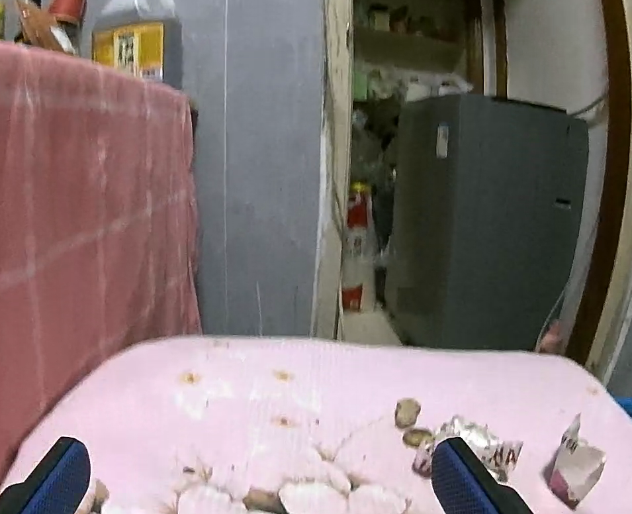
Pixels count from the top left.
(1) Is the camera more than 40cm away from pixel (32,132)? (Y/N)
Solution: N.
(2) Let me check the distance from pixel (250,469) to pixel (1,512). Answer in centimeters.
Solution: 16.0
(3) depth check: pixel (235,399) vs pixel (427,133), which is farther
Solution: pixel (427,133)
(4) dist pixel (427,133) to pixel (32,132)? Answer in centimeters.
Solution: 117.8
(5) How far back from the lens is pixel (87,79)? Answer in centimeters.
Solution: 25.4
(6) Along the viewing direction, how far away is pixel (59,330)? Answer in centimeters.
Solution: 25.1
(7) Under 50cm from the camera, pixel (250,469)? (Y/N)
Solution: Y.
